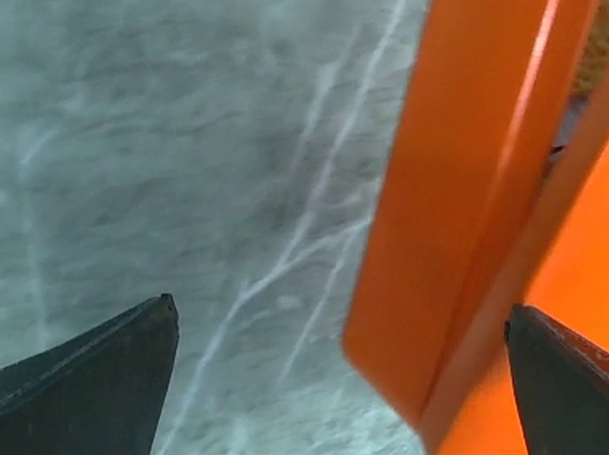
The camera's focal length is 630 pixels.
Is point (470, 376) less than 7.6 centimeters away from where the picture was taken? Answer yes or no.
no
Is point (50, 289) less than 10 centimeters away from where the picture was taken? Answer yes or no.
no
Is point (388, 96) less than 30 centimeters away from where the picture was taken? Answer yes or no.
yes
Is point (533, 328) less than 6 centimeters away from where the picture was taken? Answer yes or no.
no
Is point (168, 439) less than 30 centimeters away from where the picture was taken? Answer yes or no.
yes
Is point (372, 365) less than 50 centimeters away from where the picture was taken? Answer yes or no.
yes
